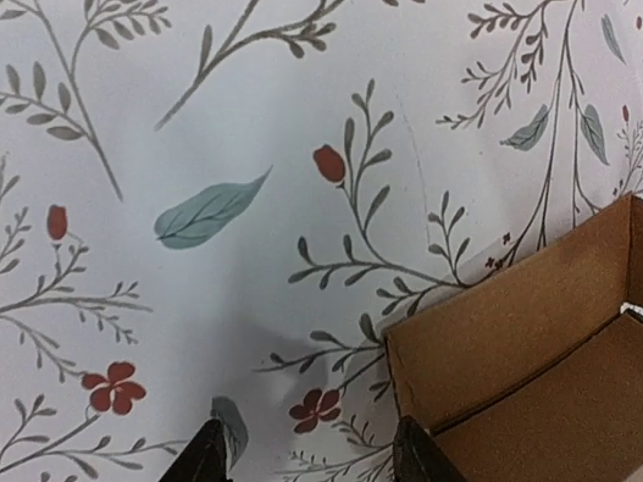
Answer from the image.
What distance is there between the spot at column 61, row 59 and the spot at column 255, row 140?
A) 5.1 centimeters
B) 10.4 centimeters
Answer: A
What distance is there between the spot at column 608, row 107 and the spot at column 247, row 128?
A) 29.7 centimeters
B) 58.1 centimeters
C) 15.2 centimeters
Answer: C
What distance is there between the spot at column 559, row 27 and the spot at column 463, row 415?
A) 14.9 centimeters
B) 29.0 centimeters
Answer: A
